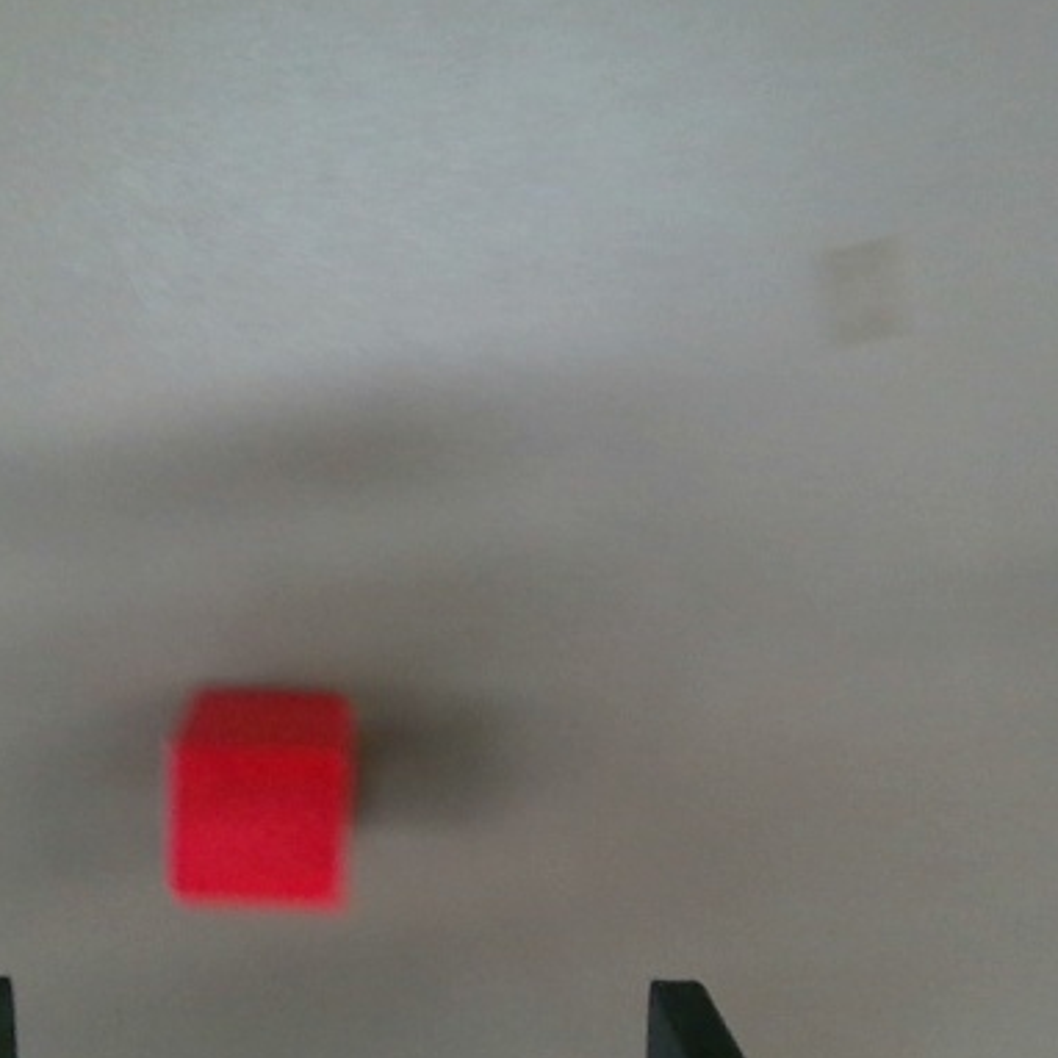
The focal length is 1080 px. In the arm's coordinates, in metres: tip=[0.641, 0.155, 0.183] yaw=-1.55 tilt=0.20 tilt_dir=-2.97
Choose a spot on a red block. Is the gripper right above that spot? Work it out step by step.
Red block: pixel (261, 754)
Where the gripper would land: (349, 624)
Offset right in the picture ≈ -0.025 m
Offset up in the picture ≈ -0.022 m
Picture right, in the arm's axes = (cos(yaw), sin(yaw)) = (cos(-1.55), sin(-1.55)) = (0.021, -1.000)
Picture up, in the arm's axes = (-sin(yaw), cos(yaw)) = (1.000, 0.021)
Move = offset right * picture right + offset up * picture up = -0.025 * (0.021, -1.000) + (-0.022) * (1.000, 0.021) = (-0.023, 0.025) m
Goal = tip + move = (0.641, 0.155) + (-0.023, 0.025) = (0.618, 0.180) m
Length of the move = sqrt((-0.023)^2 + 0.025^2) = 0.034 m
Lined up (within 0.02 m)? 0.034 >= 0.02, so no
